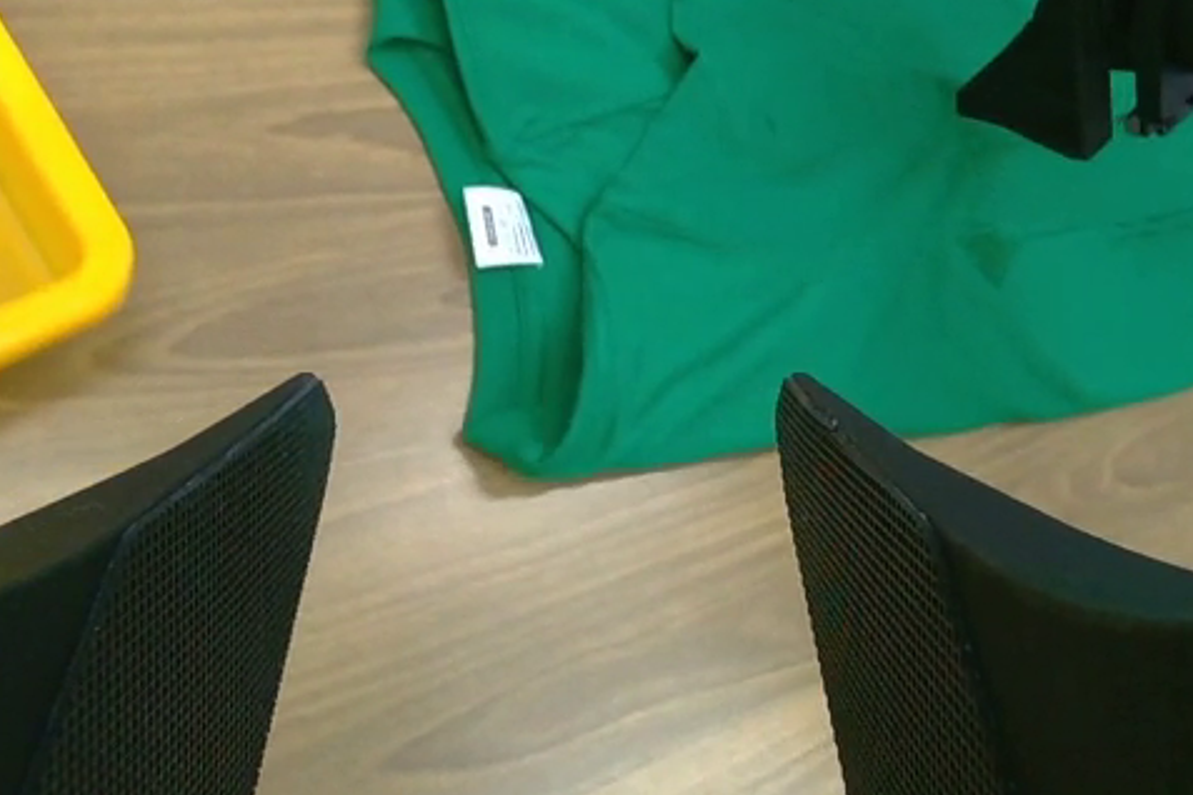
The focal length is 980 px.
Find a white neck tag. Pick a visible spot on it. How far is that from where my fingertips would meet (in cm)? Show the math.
Where the fingertips would meet: pixel (551, 383), depth ~ 14.9 cm
White neck tag: pixel (503, 226), depth ~ 37.9 cm
Forward = object depth - fingertip depth = 37.9 - 14.9 = 23.0 cm
Right of the fingertips ~ -2.7 cm
Down from the fingertips ~ -3.6 cm
Straight-line distance = sqrt(forward**2 + right**2 + down**2) = sqrt(23.0**2 + (-2.7)**2 + (-3.6)**2) = 23.4 cm
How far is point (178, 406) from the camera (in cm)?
31.4
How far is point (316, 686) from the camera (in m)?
0.306
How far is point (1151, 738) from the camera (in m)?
0.054
